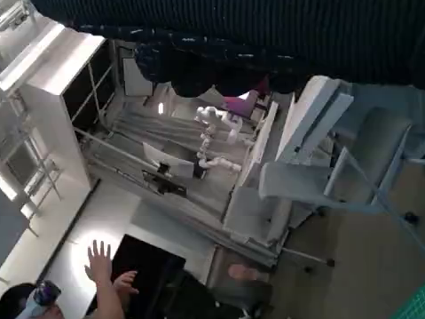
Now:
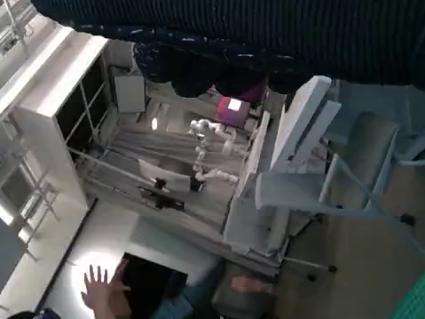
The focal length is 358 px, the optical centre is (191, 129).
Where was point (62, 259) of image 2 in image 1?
[63, 236]
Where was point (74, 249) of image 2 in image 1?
[75, 228]
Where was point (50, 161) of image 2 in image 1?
[55, 139]
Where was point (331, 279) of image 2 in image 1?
[329, 272]
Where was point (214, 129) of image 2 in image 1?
[220, 117]
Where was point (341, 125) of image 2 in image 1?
[351, 119]
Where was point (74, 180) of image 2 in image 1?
[79, 160]
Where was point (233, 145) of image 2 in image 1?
[239, 134]
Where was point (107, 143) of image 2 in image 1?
[113, 125]
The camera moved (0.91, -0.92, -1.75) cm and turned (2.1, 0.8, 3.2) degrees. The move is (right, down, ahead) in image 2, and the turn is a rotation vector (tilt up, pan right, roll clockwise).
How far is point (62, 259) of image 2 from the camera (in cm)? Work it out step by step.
Same point in image 1: (63, 236)
Lens distortion: small
With the camera's turn undone = (63, 236) rotated by (-2.1, -0.8, -3.2) degrees = (62, 258)
Shift in y = 258 - 259 = -1 px, too small to triangulate
Depth by eye ≈ 410.6 cm
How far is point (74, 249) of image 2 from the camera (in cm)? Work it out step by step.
Same point in image 1: (75, 228)
Lens distortion: small
With the camera's turn undone = (75, 228) rotated by (-2.1, -0.8, -3.2) degrees = (74, 249)
Shift in x = 74 - 74 = 0 px, too small to triangulate
Depth by eye ≈ 423.0 cm
